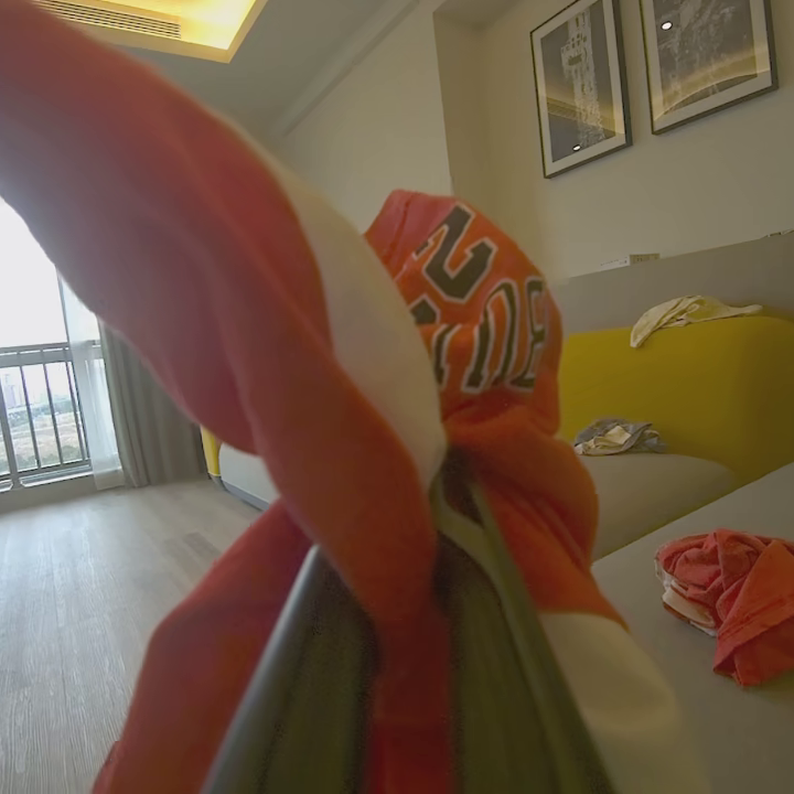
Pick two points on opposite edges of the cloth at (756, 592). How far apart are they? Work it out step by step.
True size ≈ 12.5 cm
Edge pixels: (747, 685), (762, 537)
Size in pixels = sqrt((762 - 747)^2 + (685 - 537)^2) = 149 px
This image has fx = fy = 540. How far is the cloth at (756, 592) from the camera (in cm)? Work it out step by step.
Distance from the camera = focal length * true size / size in pixels = 540 * 12.5 / 149 = 45.3 cm
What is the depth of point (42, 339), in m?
2.816
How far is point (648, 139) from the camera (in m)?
1.733
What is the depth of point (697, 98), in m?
1.602
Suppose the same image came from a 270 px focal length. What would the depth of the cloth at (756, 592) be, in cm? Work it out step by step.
Distance from the camera = focal length * true size / size in pixels = 270 * 12.5 / 149 = 22.7 cm
